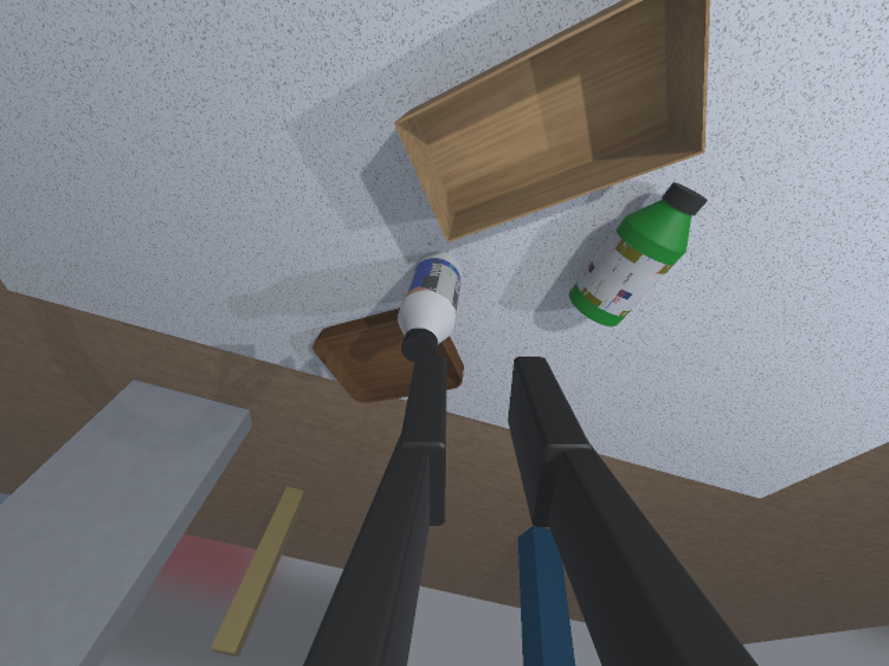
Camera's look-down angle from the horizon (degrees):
49
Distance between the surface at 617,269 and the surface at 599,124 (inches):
4.7
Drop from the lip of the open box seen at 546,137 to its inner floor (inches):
2.4
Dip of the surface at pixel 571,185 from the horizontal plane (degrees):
90
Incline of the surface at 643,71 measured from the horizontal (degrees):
0
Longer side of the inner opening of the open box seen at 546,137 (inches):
7.3
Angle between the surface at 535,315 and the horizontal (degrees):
0
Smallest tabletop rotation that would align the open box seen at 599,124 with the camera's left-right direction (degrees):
23
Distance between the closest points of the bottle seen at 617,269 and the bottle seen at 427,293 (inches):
4.5
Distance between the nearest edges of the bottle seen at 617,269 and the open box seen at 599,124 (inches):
1.2
